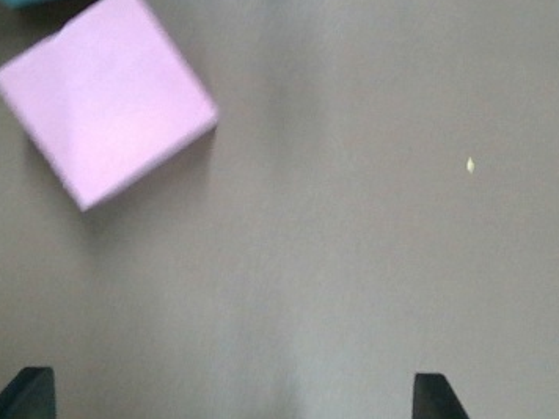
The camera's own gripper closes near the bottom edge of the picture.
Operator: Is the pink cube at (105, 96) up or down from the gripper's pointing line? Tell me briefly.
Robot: Shift up.
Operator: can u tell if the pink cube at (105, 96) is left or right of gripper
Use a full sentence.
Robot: Relative to the end effector, the pink cube at (105, 96) falls on the left.
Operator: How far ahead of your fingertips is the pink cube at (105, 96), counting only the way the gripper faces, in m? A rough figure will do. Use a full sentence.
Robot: Along the gripper's pointing direction, the pink cube at (105, 96) lies ahead of the fingertips by 0.07 metres.
